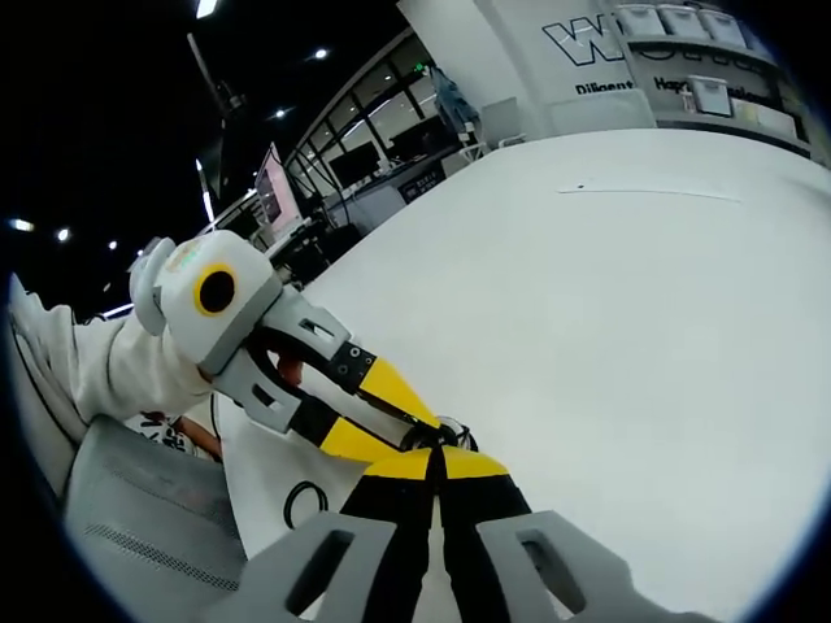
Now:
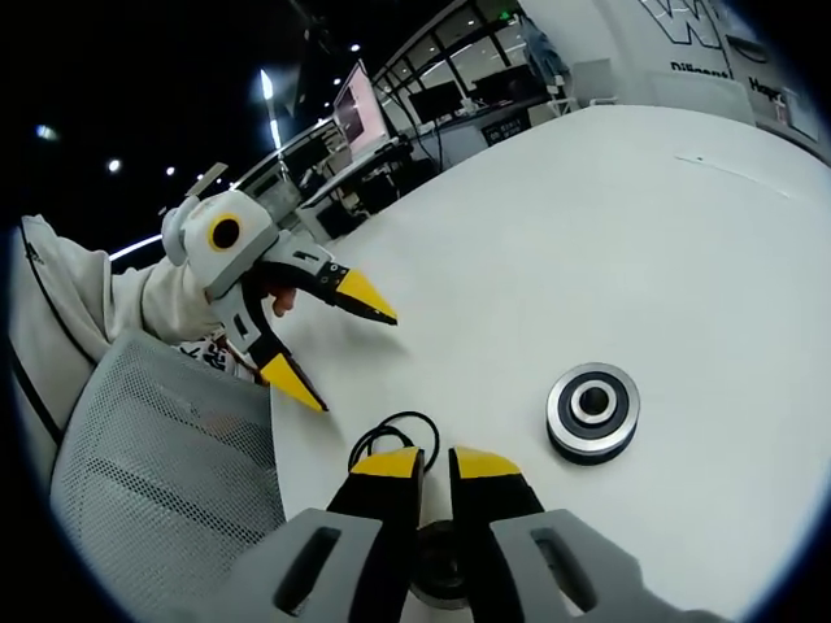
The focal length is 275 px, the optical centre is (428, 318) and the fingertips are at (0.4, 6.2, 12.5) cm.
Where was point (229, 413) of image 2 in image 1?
[194, 487]
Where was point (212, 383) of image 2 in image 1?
[179, 463]
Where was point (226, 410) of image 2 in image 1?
[192, 486]
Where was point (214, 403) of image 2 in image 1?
[182, 480]
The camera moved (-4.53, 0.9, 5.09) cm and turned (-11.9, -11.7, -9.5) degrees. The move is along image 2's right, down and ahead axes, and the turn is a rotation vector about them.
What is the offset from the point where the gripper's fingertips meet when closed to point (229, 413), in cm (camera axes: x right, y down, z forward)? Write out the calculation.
Match in image 1: (194, 487)
Lens distortion: too large to triangulate
Depth ≈ 19.7 cm
Right of the camera ≈ -18.7 cm
Down from the camera ≈ 8.9 cm
From the fingertips = (right, down, depth) − fingertips = (-18.7, 8.9, 19.7) − (0.4, 6.2, 12.5) = (-19.1, 2.7, 7.2) cm
Between the fingers? no
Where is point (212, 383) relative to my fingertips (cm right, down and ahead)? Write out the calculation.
Match in image 1: (179, 463)
Lens distortion: too large to triangulate
Depth ≈ 20.7 cm
Right of the camera ≈ -21.6 cm
Down from the camera ≈ 6.5 cm
From the fingertips = (right, down, depth) − fingertips = (-21.6, 6.5, 20.7) − (0.4, 6.2, 12.5) = (-22.0, 0.3, 8.2) cm
Between the fingers? no
